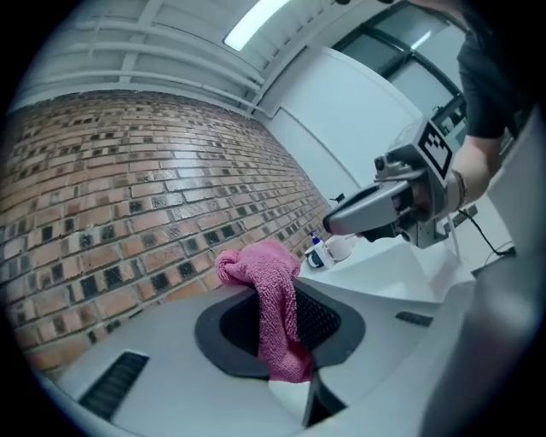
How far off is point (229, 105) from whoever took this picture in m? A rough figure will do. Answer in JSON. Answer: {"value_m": 1.35}
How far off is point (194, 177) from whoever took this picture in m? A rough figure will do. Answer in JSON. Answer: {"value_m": 0.48}
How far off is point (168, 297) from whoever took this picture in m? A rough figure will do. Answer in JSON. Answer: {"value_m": 0.24}
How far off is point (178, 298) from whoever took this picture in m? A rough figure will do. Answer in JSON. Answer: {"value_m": 0.26}
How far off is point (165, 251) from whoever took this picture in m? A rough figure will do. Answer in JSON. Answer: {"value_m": 0.29}
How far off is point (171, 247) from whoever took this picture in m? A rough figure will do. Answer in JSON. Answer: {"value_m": 0.31}
